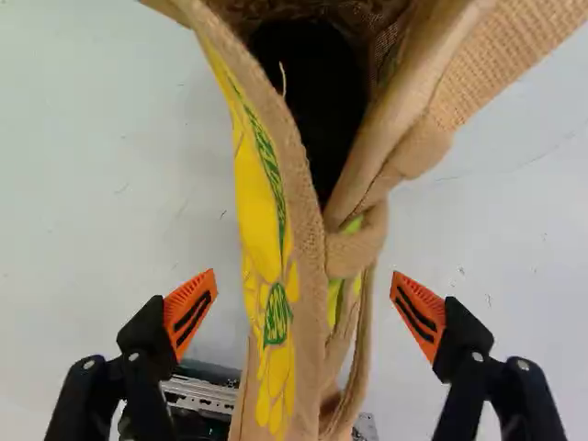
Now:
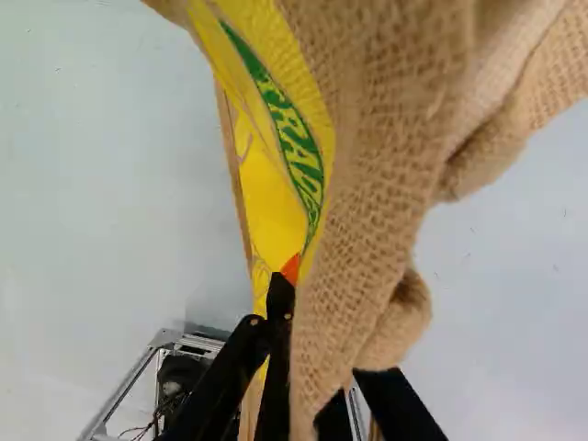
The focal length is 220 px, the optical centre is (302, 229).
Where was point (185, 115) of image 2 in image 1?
[130, 66]
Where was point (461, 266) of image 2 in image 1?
[523, 286]
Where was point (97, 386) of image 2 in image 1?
hidden
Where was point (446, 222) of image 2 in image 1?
[512, 228]
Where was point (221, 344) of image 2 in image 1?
[200, 386]
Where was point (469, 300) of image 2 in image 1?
[525, 328]
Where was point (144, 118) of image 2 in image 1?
[73, 75]
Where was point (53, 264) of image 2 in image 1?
out of view
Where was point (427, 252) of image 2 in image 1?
[481, 267]
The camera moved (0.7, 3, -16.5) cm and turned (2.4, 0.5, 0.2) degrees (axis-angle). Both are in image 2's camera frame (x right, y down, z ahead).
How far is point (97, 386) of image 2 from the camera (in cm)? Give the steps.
Same point in image 1: hidden, so can't triangulate
Estimated depth ≈ 72.8 cm
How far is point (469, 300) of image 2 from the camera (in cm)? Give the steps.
Same point in image 1: (525, 328)
Lens distortion: too large to triangulate
Estimated depth ≈ 63.6 cm
